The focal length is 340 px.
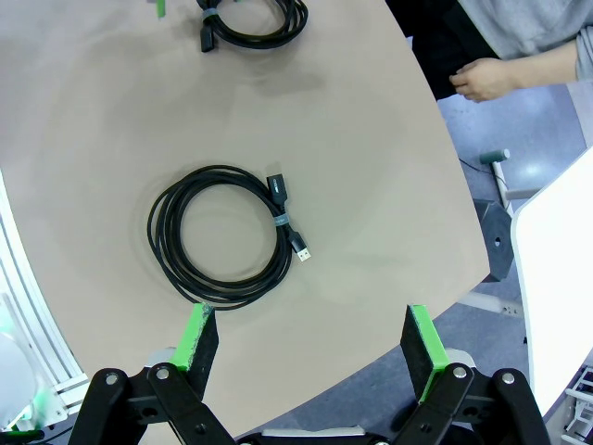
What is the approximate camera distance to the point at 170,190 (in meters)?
0.34

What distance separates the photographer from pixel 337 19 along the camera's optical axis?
0.42m

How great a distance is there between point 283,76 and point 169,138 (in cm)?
16.0

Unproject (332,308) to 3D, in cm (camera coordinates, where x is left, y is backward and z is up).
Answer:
(-4.4, -41.1, -9.8)

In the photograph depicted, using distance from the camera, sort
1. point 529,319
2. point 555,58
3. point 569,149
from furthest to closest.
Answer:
point 569,149
point 529,319
point 555,58

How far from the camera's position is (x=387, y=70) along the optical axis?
0.44m

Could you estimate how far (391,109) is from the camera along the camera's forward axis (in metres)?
0.44

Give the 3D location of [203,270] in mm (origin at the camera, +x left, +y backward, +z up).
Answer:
(105, -364, -45)

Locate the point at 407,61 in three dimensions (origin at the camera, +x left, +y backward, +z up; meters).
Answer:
(-0.167, -0.450, 0.256)

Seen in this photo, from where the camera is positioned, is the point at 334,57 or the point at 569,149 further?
the point at 569,149

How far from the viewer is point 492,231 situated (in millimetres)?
1112

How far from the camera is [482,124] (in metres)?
1.64

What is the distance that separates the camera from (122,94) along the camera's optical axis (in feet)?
1.10

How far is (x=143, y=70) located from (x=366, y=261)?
0.37 metres

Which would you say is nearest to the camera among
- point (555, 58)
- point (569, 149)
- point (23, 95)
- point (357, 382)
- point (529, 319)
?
point (23, 95)

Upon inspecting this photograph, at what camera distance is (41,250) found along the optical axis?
0.31 metres

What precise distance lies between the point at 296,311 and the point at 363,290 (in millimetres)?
93

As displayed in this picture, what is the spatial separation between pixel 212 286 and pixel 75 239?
169 mm

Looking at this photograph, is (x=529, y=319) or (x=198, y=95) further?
(x=529, y=319)

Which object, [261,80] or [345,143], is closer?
[261,80]

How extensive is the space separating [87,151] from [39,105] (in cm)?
9.9

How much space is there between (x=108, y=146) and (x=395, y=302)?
412 millimetres

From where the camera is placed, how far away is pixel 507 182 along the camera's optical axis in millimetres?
1690
